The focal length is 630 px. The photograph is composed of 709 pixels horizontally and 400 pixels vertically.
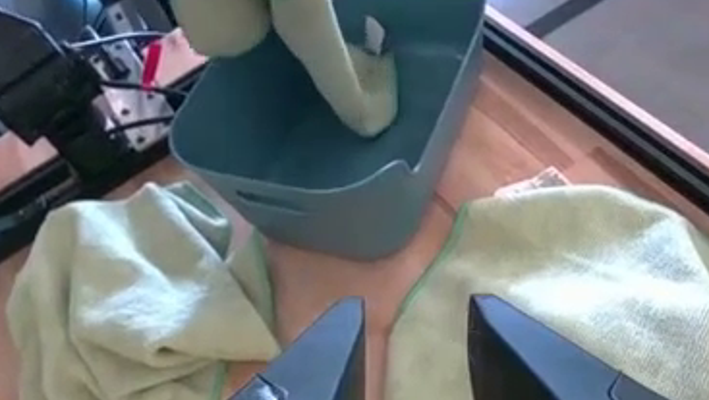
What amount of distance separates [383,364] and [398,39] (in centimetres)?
32.4

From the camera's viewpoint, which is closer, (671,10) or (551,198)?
(551,198)

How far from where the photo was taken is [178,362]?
17.75 inches

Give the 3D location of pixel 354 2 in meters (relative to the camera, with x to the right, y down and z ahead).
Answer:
(0.001, -0.189, 0.611)

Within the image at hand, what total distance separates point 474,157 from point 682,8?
144.0cm

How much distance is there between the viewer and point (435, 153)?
48.0cm

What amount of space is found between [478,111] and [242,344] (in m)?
0.292

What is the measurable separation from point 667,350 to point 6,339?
1.767 feet

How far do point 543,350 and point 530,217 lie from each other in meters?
0.403

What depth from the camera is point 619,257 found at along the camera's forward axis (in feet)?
1.404

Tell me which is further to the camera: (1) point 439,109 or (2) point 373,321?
(1) point 439,109

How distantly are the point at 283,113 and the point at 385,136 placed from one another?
3.96 inches

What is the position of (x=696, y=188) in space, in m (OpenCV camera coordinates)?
(0.247, -0.008, 0.446)

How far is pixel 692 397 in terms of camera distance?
1.075ft

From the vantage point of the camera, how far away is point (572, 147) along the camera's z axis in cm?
51.6

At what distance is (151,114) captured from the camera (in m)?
0.660

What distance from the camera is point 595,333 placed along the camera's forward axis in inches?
14.74

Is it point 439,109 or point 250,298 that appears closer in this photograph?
point 250,298

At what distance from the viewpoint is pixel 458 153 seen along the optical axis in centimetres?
54.7

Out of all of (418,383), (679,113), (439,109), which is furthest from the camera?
(679,113)

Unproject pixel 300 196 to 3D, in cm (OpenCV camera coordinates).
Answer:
(-3.5, -0.2, 41.9)

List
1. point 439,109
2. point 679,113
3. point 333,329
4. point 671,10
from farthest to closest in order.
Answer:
point 671,10
point 679,113
point 439,109
point 333,329

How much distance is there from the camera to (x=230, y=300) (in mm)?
465
